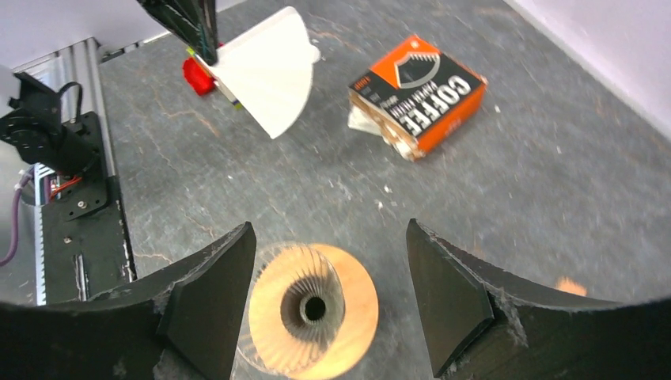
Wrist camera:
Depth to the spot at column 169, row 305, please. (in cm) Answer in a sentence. The range from the camera to the spot at column 169, row 305 is 7.2 centimeters.
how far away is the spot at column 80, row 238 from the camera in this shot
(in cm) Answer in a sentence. The distance between the camera and the spot at column 80, row 238 comes out to 48.2 centimeters.
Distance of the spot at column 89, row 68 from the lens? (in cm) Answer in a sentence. The spot at column 89, row 68 is at a depth of 64.7 centimeters.
